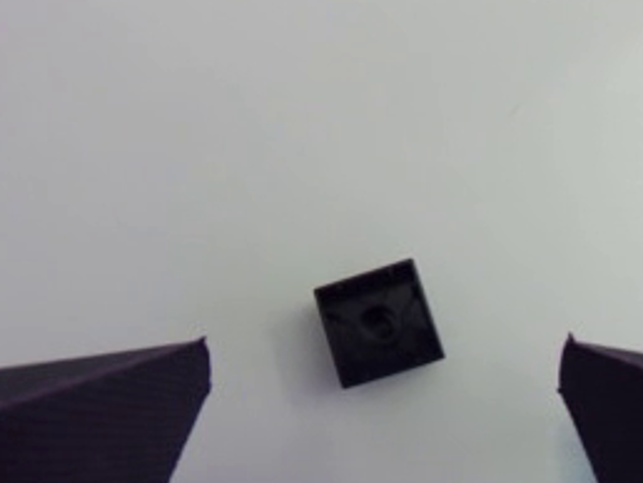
Could you tell me whether the small black square plastic brick would fit into a gap 5 centimetres wide?
=> yes
Where along the depth axis is the small black square plastic brick, counting from the camera?
=> 16.6 centimetres
